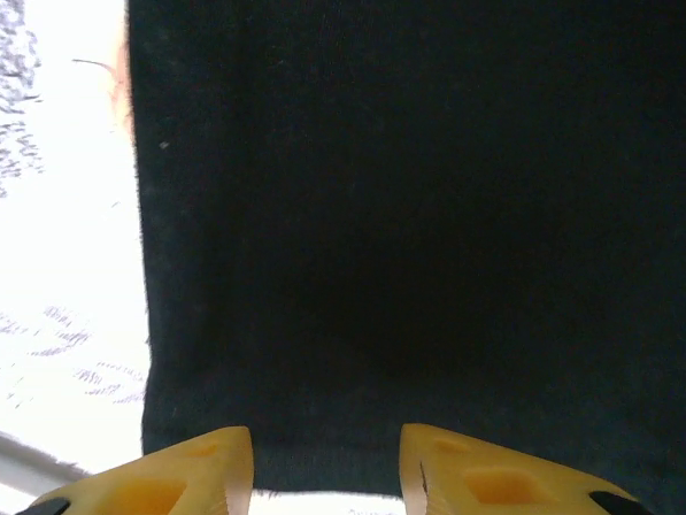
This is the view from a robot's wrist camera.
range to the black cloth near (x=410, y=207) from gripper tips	56 millimeters
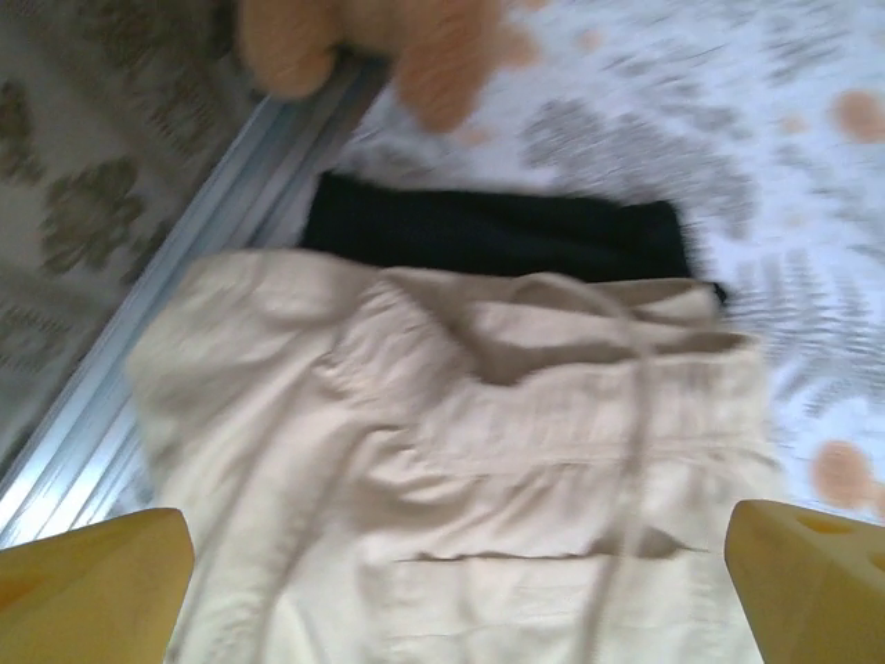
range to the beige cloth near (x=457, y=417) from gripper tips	112 millimeters
